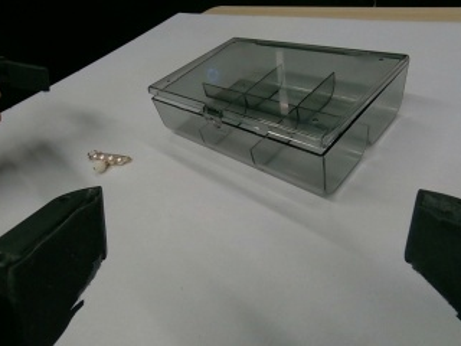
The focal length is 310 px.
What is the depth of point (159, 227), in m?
0.238
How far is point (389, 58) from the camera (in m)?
0.240
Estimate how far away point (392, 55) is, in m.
0.239
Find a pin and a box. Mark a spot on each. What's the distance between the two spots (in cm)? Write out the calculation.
Pin: pixel (103, 159), depth ≈ 31.9 cm
Box: pixel (239, 101), depth ≈ 30.6 cm
Offset across the image ≈ 14.9 cm
Depth offset = 31.9 - 30.6 = 1.3 cm
Straight-line distance = √(offset across the image² + depth offset²) = √(14.9² + 1.3²) = 15.0 cm
